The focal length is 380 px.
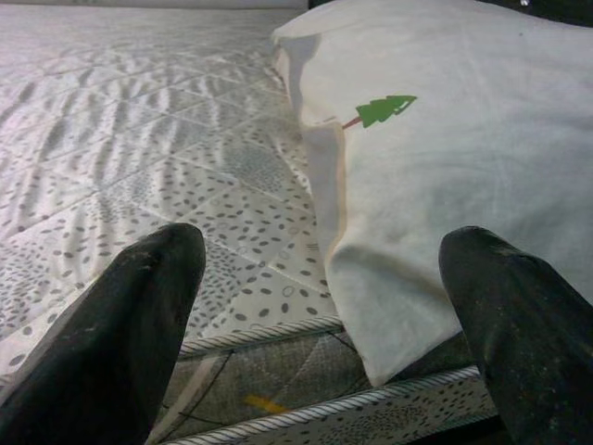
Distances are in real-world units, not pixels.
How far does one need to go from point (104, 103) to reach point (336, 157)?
43.0cm

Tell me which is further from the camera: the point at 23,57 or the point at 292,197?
the point at 23,57

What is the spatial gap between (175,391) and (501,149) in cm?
27.4

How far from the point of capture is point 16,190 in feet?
1.25

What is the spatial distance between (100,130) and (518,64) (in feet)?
1.59

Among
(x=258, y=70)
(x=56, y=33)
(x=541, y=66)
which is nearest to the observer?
(x=541, y=66)

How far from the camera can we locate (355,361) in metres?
0.28

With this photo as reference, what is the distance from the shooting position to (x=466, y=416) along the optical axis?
0.41 metres

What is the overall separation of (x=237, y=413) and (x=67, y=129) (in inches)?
17.09

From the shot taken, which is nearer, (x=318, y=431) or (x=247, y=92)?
(x=318, y=431)

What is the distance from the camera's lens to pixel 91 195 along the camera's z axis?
0.38 metres

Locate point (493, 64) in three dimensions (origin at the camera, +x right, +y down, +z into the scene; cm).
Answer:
(16.1, -13.2, 31.2)

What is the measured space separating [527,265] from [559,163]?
9.11 inches

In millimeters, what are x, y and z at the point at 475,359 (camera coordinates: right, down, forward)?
(39, 30, 84)

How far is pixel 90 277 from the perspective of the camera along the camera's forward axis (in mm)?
295

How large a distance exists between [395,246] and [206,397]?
0.542 ft

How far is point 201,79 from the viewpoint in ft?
2.27

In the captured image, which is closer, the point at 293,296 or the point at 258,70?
the point at 293,296

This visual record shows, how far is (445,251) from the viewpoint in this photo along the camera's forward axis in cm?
9.9

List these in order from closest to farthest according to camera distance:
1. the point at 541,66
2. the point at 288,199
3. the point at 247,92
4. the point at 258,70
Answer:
the point at 541,66 < the point at 288,199 < the point at 247,92 < the point at 258,70

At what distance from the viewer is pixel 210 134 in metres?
0.51

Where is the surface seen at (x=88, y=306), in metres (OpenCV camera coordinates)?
(-0.036, 0.014, 0.063)

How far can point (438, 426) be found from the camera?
1.317ft
